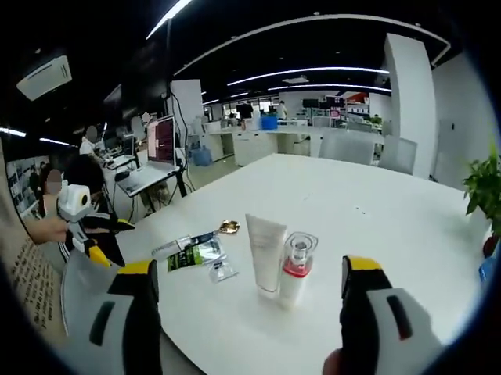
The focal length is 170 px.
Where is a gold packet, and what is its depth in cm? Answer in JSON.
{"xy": [230, 227], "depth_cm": 49.2}
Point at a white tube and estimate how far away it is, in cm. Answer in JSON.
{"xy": [265, 252], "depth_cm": 21.8}
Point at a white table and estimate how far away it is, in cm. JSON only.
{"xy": [376, 227], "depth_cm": 38.1}
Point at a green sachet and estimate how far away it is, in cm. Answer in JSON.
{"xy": [192, 253], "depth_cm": 39.2}
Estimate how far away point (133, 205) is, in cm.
155.1
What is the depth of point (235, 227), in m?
0.489
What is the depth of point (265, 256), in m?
0.221
